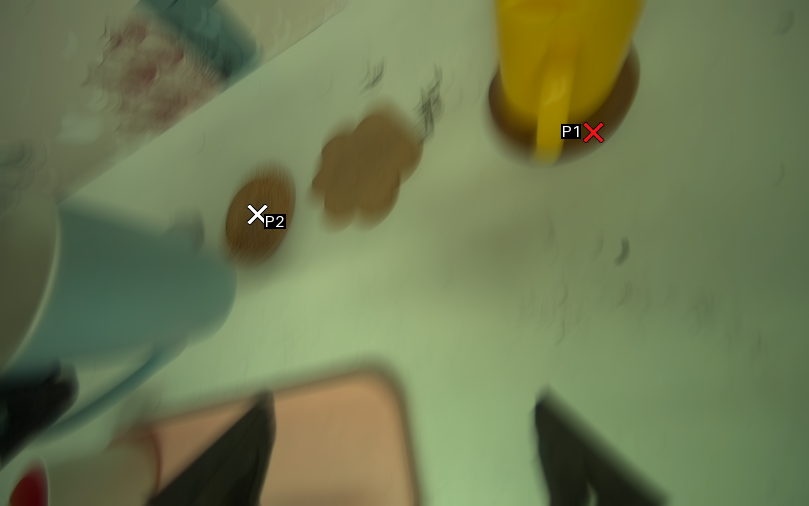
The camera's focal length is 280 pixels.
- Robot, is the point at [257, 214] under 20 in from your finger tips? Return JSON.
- {"value": true}
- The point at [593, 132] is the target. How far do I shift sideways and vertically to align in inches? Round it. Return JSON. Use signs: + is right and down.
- {"right_in": 6, "down_in": -3}
